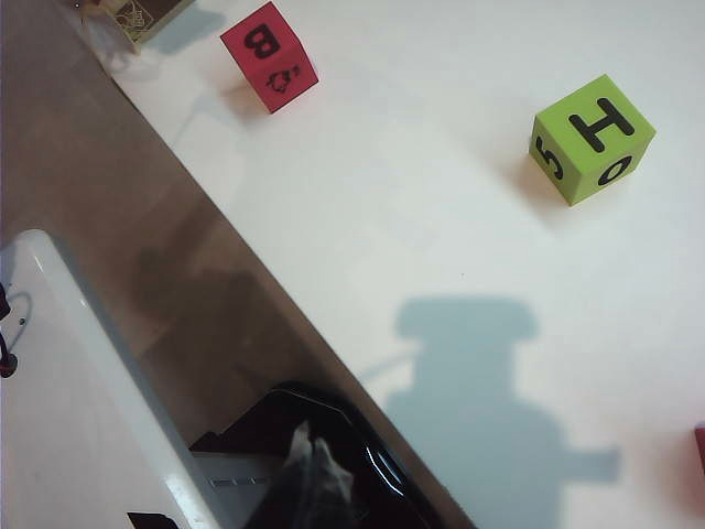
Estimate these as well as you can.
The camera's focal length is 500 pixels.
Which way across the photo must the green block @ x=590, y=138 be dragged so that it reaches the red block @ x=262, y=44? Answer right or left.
left

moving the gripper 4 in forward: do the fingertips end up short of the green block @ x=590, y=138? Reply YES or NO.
YES

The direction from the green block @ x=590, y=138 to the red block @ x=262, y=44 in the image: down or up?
up

